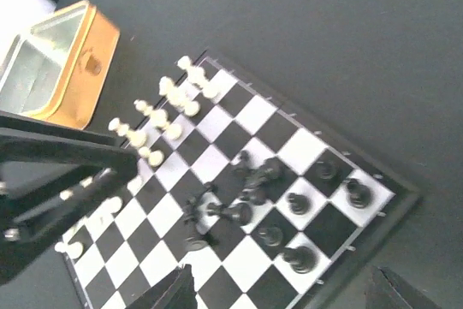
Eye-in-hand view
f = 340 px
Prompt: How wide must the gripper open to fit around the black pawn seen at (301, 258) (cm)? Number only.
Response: 2.1

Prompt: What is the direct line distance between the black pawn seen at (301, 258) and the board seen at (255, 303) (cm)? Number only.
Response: 5.0

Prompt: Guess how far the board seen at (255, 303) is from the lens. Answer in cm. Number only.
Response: 24.5

